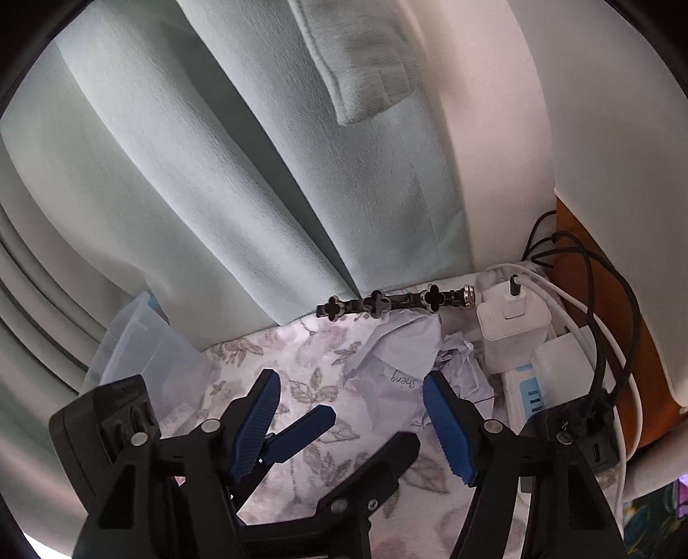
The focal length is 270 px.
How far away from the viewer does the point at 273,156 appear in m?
0.167

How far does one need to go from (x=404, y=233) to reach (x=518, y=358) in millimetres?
143

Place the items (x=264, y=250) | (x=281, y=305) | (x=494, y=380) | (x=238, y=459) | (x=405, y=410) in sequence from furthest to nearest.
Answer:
(x=281, y=305) → (x=264, y=250) → (x=494, y=380) → (x=405, y=410) → (x=238, y=459)

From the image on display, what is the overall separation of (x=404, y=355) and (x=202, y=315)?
30.4 cm

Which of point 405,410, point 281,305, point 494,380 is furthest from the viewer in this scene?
point 281,305

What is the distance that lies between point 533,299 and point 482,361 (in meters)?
0.084

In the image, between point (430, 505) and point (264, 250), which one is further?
point (264, 250)

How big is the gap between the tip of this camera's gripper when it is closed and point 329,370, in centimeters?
15.0

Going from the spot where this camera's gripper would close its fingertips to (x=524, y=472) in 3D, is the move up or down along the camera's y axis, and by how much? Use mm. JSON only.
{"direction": "down", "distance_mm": 19}

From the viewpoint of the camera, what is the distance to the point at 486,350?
144 millimetres

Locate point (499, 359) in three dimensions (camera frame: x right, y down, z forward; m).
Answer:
(0.098, 0.037, 0.147)

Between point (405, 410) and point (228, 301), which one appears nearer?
point (405, 410)

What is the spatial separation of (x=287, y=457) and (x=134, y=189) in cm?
28.7

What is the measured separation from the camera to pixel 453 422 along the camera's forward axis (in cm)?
7.8

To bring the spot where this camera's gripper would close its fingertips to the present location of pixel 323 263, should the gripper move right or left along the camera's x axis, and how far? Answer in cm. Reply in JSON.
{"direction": "left", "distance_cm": 2.2}

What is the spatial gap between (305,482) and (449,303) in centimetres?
19.7

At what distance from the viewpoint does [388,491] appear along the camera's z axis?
86mm

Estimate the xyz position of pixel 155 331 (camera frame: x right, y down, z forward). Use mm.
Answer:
(-264, 40, 297)

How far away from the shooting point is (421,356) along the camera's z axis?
0.141 meters

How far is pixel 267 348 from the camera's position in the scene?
0.340m

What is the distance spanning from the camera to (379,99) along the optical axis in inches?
3.94

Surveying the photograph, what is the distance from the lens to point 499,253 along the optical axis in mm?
255

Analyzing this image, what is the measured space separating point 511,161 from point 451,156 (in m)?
0.060

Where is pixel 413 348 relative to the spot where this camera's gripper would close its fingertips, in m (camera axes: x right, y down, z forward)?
(0.036, -0.011, 0.015)

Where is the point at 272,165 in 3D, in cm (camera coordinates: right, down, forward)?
(-5.5, -10.1, 17.2)

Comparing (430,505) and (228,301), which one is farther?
(228,301)

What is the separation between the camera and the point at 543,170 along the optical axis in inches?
6.85
